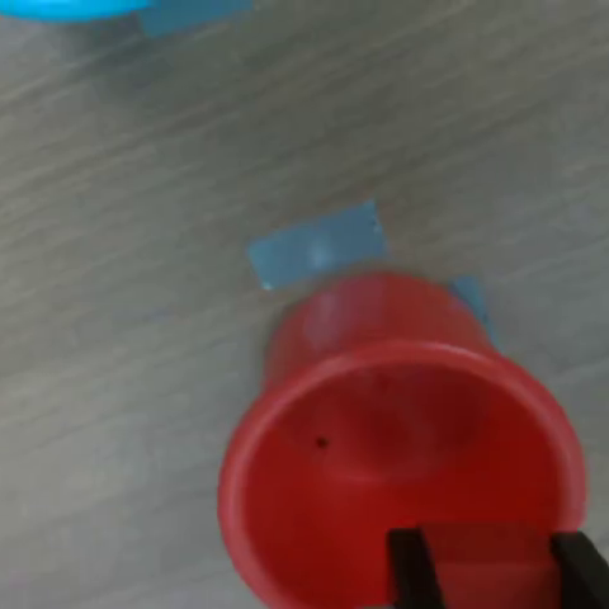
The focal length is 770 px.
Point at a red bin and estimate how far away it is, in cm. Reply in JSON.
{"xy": [397, 445], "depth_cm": 27.4}
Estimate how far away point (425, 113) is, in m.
0.24
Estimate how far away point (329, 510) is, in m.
0.26
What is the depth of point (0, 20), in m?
0.22
